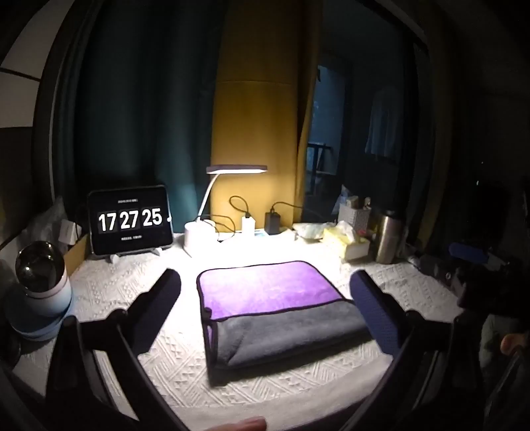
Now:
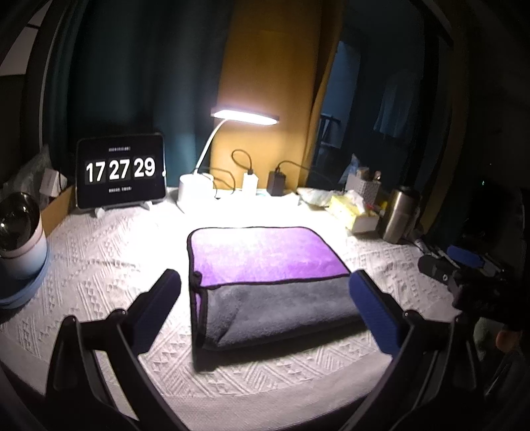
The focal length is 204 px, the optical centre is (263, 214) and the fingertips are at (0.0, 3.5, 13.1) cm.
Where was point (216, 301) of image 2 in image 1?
[225, 330]
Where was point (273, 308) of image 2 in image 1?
[273, 333]
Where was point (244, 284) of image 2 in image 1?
[247, 316]
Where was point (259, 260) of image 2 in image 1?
[260, 294]
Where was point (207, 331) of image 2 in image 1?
[218, 354]
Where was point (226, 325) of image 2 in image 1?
[234, 349]
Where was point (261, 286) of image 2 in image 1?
[262, 316]
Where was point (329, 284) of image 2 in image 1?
[323, 309]
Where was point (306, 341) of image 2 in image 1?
[304, 358]
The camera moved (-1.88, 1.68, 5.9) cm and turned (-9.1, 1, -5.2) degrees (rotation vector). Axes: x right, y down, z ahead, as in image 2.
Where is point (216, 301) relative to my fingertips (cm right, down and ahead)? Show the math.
In image 1: (225, 330)
Lens distortion: too large to triangulate
Depth by eye: about 25.0 cm
Right of the camera: about -6.2 cm
Down from the camera: about 11.7 cm
Offset = (right, down, depth) - fingertips = (-6.2, 11.7, 25.0) - (0.0, 3.5, 13.1) = (-6.2, 8.2, 11.9) cm
Between the fingers? no
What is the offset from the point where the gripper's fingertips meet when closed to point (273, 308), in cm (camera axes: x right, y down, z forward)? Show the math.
In image 1: (273, 333)
Lens distortion: too large to triangulate
Depth by eye: about 26.8 cm
Right of the camera: about 1.4 cm
Down from the camera: about 13.4 cm
Offset = (right, down, depth) - fingertips = (1.4, 13.4, 26.8) - (0.0, 3.5, 13.1) = (1.4, 9.9, 13.7) cm
Between the fingers? no
